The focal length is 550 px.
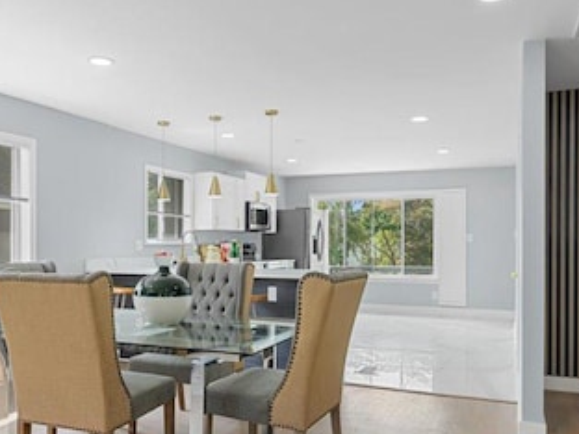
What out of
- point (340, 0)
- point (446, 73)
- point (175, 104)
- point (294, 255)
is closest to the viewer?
point (340, 0)

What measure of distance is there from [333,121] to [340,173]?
4.04m

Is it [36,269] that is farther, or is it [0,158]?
[0,158]

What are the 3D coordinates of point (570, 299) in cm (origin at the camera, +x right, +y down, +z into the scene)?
(221, 66, 438)

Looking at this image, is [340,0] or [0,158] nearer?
[340,0]

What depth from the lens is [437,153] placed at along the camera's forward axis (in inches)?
292

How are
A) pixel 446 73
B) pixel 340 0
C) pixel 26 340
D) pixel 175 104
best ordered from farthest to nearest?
pixel 175 104 → pixel 446 73 → pixel 340 0 → pixel 26 340

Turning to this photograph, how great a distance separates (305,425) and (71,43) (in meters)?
2.58

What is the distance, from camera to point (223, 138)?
640 centimetres

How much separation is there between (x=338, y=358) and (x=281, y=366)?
2.00 m

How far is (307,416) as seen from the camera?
7.99ft

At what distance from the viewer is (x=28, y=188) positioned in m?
4.69

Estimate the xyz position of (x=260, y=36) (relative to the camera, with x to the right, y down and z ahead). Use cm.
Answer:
(-17, -104, 325)

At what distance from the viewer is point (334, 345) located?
2628 mm

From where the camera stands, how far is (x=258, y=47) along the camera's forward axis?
344cm

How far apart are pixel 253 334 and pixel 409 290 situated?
6.69 metres

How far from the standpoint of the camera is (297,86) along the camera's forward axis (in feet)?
14.1

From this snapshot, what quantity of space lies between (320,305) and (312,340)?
0.16m

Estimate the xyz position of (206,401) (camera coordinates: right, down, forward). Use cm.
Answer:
(-39, 88, 260)

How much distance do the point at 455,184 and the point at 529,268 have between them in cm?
582

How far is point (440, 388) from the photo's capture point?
4384mm

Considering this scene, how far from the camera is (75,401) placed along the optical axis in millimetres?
2329
